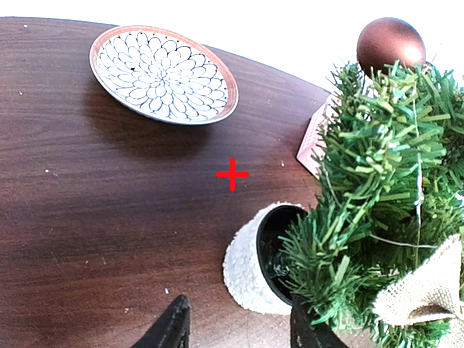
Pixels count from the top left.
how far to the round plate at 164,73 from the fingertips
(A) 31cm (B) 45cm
A
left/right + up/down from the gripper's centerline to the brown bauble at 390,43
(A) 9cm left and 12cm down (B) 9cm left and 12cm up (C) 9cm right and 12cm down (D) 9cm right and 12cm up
D
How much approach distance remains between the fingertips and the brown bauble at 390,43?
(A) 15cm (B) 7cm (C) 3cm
B
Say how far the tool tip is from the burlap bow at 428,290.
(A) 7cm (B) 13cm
A
